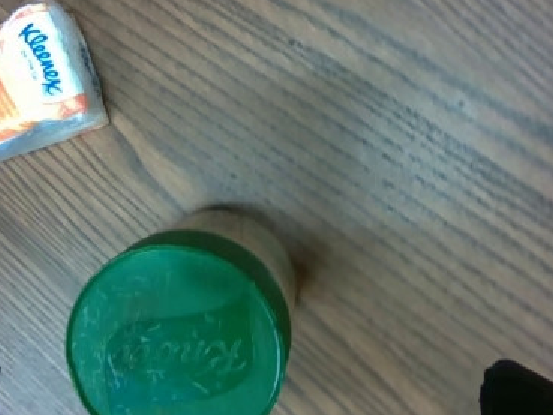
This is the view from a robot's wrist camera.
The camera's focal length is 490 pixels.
Which direction, left or right, should a viewer glance to move from the packet at x=3, y=86 over to the green-lidded jar at x=180, y=324 in this picture?
a: right
b: left
a
In a horizontally flipped copy of this photo, which side would the packet at x=3, y=86 be on compared with the green-lidded jar at x=180, y=324, right or left?
a: right
b: left
a
If this photo were turned upside down, which would then appear higher in it: the green-lidded jar at x=180, y=324 or the packet at x=3, y=86?
a: the green-lidded jar
b: the packet
a
